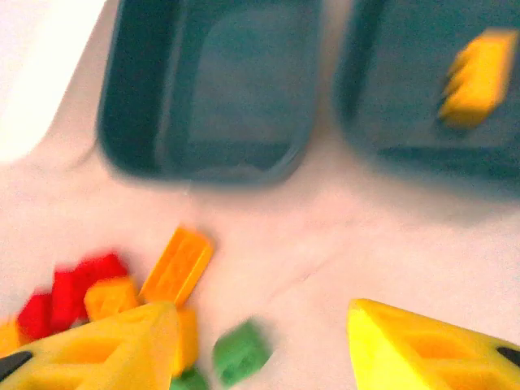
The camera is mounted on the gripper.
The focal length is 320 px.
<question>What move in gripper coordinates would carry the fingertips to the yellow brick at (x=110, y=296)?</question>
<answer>left: 116 millimetres / down: 108 millimetres / forward: 120 millimetres</answer>
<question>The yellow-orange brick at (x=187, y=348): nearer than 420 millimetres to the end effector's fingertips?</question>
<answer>yes</answer>
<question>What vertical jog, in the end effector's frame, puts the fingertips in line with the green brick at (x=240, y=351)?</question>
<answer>down: 121 millimetres</answer>
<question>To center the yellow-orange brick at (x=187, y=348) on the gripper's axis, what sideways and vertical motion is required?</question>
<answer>left: 54 millimetres / down: 138 millimetres</answer>
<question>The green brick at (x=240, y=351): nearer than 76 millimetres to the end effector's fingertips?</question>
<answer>no</answer>
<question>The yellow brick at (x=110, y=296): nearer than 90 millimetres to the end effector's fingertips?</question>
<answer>no</answer>
